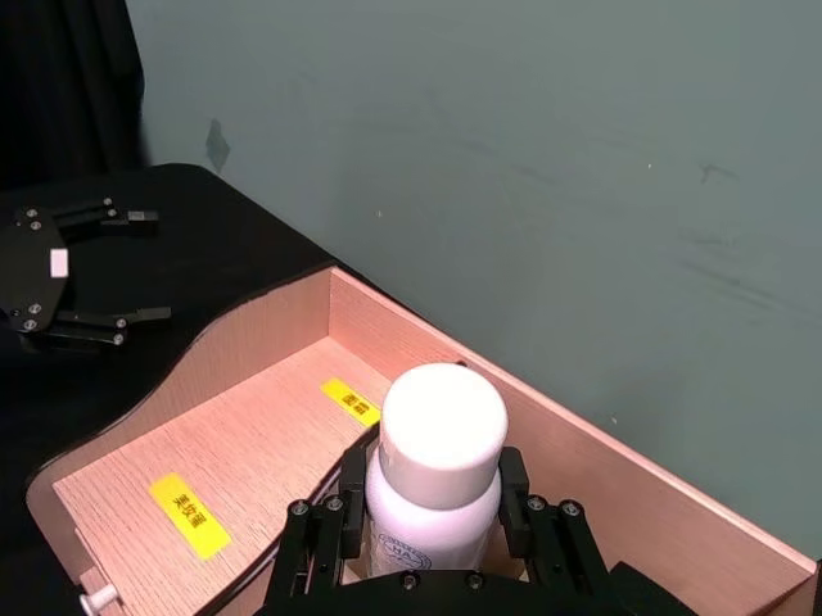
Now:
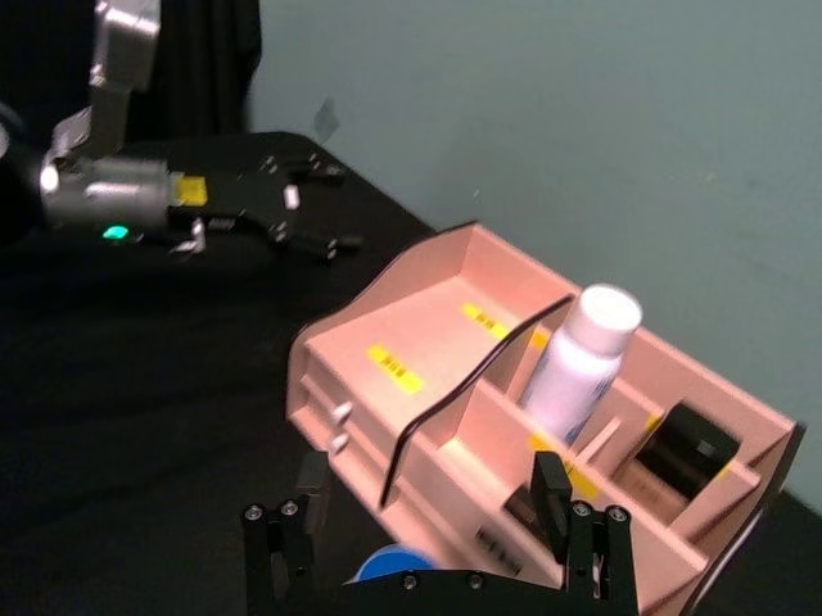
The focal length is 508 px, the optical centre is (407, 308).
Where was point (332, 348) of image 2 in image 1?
[92, 491]
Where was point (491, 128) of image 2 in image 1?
[381, 134]
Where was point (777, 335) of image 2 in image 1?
[767, 373]
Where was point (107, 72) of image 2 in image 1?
out of view
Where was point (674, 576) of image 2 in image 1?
out of view
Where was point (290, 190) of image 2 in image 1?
[56, 254]
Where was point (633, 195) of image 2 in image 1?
[557, 200]
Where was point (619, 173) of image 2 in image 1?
[536, 173]
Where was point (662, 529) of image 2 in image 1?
out of view
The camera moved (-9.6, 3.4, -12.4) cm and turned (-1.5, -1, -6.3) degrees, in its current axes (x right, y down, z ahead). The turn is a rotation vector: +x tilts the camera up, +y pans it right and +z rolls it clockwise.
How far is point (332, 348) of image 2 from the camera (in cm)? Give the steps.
Match in image 1: (92, 491)
Lens distortion: small
Without the rotation = (92, 491) rotated by (1.5, 1, 6.3) degrees = (90, 440)
Shift in x = 90 - 332 = -242 px
Pixels from centre = 90 - 407 = -317 px
Depth = (focal length * move right - pixels from centre * move ahead) / shift = (508 * (-9.6) - (-317) * (-12.4)) / (-242) = (-4876.8 - 3930.8) / (-242) = -8807.6 / (-242) = 36.4 cm
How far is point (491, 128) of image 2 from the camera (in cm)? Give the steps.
Match in image 1: (381, 134)
Lens distortion: small
Without the rotation = (381, 134) rotated by (1.5, 1, 6.3) degrees = (410, 118)
Shift in x = 410 - 491 = -81 px
Pixels from centre = 410 - 407 = 3 px
Depth = (focal length * move right - pixels from centre * move ahead) / shift = (508 * (-9.6) - 3 * (-12.4)) / (-81) = (-4876.8 - (-37.2)) / (-81) = -4839.6 / (-81) = 59.7 cm
